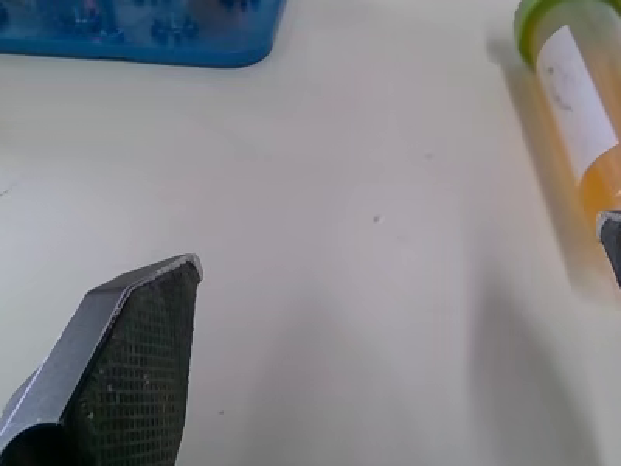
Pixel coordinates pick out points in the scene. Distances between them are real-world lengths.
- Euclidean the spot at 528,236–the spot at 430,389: 5.8 cm
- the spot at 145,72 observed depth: 20.2 cm
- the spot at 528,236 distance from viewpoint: 16.0 cm
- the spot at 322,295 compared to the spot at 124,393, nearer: The spot at 124,393
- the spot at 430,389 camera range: 12.4 cm
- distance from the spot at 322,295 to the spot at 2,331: 6.7 cm
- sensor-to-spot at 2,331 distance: 12.6 cm
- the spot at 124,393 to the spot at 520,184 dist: 13.7 cm
